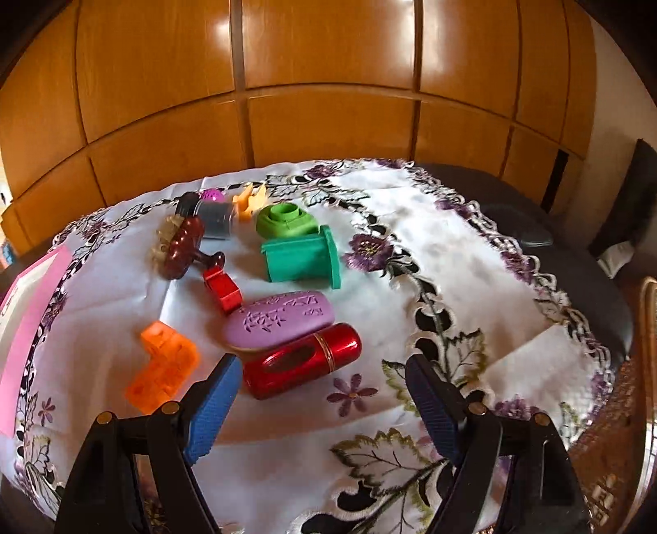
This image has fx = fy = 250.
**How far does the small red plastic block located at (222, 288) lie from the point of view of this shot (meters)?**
Depth: 0.168 m.

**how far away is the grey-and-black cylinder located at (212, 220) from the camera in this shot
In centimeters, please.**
Estimated at 24.1 cm.

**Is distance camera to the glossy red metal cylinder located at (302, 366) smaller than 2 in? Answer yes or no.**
No.

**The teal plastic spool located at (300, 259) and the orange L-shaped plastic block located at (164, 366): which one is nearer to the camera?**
The orange L-shaped plastic block is the nearer one.

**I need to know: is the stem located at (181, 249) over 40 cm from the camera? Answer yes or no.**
No.

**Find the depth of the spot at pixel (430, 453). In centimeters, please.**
10.9 cm from the camera.

